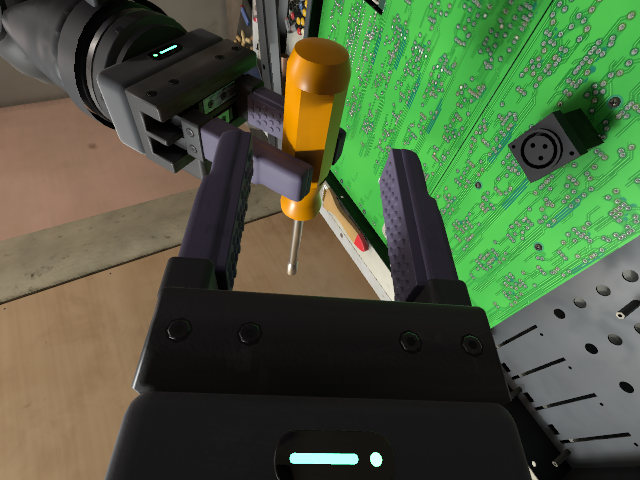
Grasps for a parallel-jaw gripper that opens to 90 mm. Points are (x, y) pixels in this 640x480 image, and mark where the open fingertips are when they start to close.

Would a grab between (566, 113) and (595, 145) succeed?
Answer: No

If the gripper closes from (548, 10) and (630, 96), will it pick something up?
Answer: No

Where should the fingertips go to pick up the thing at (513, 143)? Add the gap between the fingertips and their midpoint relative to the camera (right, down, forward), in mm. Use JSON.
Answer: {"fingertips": [[538, 105], [586, 179]], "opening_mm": 49, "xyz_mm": [134, -54, 193]}

